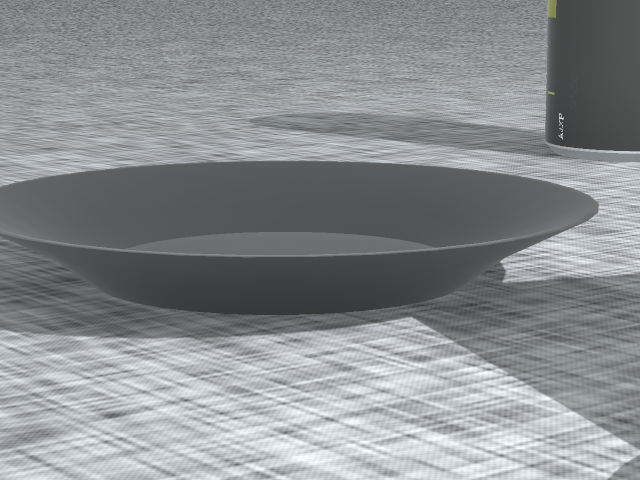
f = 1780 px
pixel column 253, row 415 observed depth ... 35.8 centimetres
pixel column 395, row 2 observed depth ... 243.8 centimetres
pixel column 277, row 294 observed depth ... 44.1 centimetres
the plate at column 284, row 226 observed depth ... 55.5 centimetres
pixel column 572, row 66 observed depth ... 75.4 centimetres
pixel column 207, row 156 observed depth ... 77.1 centimetres
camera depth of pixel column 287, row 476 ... 31.8 centimetres
